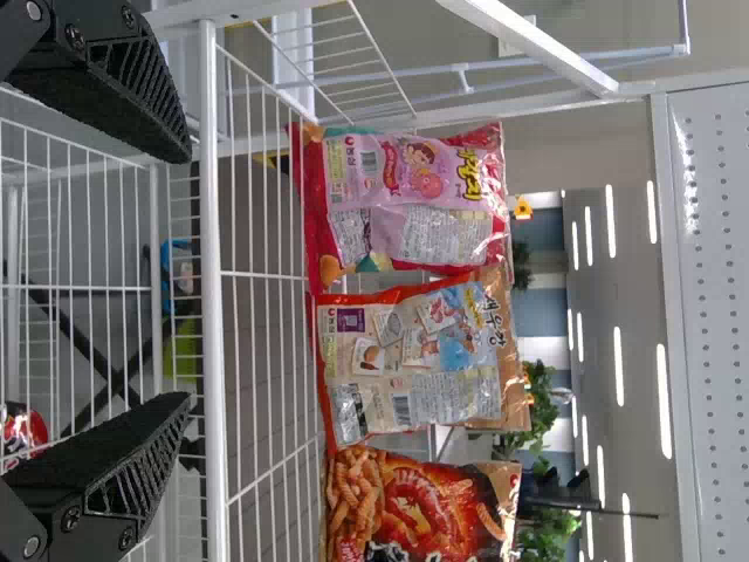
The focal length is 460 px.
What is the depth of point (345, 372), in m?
0.46
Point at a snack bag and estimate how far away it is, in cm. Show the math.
Location: (393, 506)
Endpoints: (326, 503), (515, 510)
Size in the image = √((515 - 326)² + (510 - 503)²) = 189 px
True size ≈ 19.5 cm
Depth = focal length × true size / size in the image = 460 × 19.5 / 189 = 47.5 cm
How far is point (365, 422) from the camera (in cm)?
46.2
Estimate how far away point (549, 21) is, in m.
1.43
